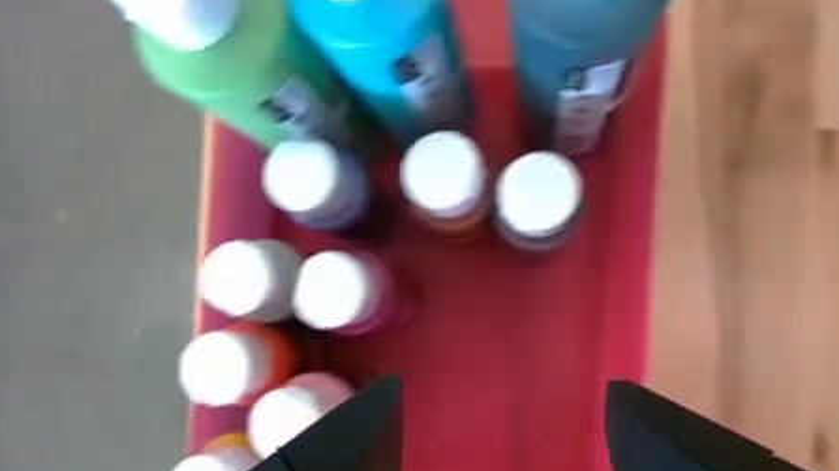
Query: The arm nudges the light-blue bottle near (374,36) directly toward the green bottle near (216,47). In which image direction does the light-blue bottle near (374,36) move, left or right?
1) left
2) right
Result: 1) left
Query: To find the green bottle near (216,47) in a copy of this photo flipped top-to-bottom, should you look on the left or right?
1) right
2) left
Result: 2) left
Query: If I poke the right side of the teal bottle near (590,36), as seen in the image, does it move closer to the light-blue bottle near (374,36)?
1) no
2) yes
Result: 2) yes
